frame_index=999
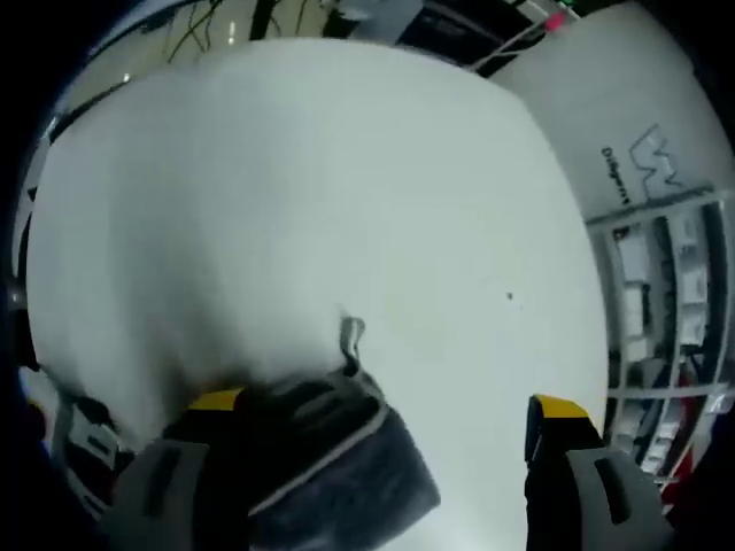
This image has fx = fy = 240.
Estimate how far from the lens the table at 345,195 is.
The table at 345,195 sits about 0.208 m away.
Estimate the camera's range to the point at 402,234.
It's 0.230 m away.
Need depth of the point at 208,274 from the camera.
Maybe 0.147 m.
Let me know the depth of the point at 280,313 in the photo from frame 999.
Somewhere near 0.170 m.
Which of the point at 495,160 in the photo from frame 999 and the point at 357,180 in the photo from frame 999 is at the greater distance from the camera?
The point at 495,160 in the photo from frame 999 is the more distant one.
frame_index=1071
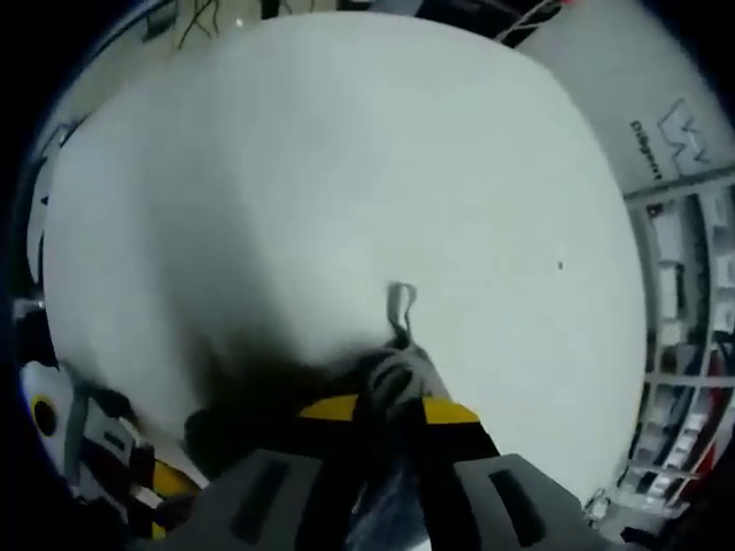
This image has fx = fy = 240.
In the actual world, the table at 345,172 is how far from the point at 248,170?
Roughly 0.074 m.
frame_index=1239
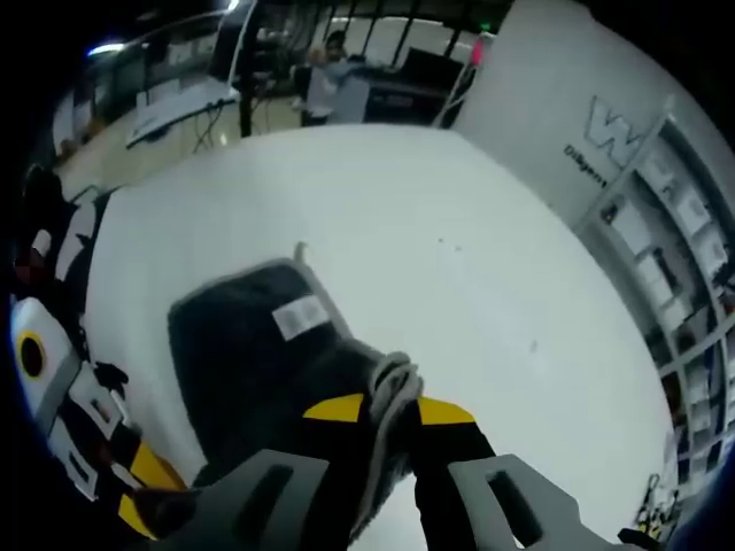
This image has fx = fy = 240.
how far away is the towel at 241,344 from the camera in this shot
0.192 m.
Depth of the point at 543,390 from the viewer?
It's 0.277 m away.
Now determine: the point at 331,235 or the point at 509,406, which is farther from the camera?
The more distant is the point at 331,235.
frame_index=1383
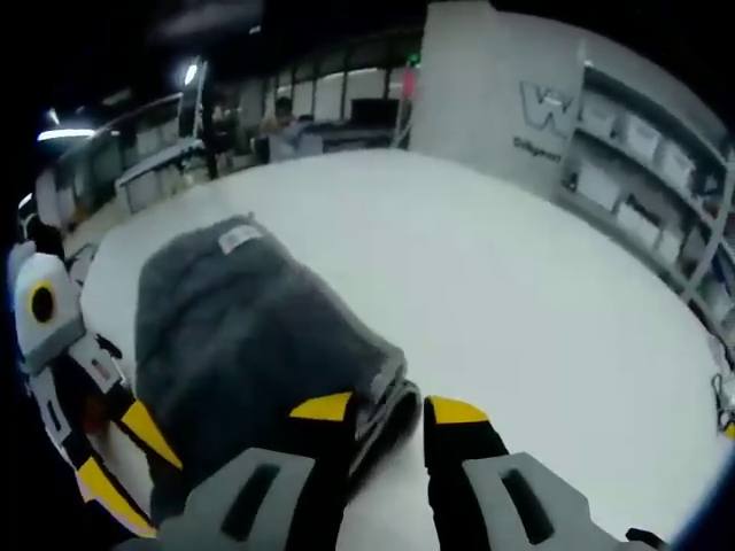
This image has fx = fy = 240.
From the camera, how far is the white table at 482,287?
I'd say 0.259 m.
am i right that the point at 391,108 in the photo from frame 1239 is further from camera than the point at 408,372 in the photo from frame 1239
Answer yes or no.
yes
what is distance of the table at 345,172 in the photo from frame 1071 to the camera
That's 0.167 m.
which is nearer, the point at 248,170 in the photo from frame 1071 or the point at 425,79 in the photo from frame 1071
The nearer one is the point at 248,170 in the photo from frame 1071.
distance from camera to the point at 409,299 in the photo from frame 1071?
0.176 m.
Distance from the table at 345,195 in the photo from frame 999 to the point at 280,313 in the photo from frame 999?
About 0.117 m.
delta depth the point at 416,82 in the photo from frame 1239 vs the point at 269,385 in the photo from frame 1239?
It's 1.474 m deeper.
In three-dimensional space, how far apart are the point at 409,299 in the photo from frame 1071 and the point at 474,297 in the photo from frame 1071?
roughly 0.062 m
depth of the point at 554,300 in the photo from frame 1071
0.237 m, roughly.
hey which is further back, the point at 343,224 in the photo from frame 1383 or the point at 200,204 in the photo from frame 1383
It's the point at 200,204 in the photo from frame 1383.
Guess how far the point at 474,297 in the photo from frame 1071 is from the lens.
It's 0.196 m away.
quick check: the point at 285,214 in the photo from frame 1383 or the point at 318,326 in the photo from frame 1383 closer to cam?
The point at 318,326 in the photo from frame 1383 sits closer.
